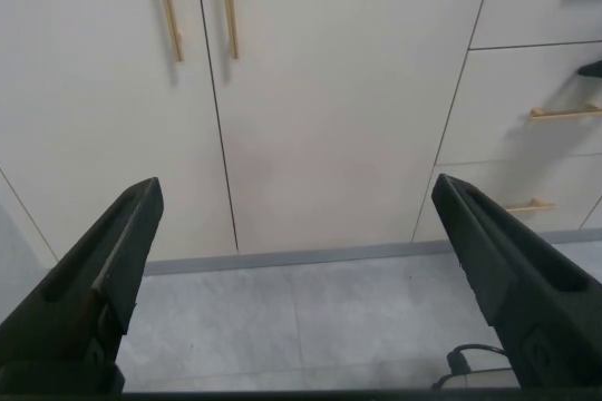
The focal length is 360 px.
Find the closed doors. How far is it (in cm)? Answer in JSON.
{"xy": [340, 123], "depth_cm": 64.2}
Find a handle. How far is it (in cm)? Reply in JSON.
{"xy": [572, 113], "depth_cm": 66.7}
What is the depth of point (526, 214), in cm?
85.8
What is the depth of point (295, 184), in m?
0.727
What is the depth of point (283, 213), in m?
0.780
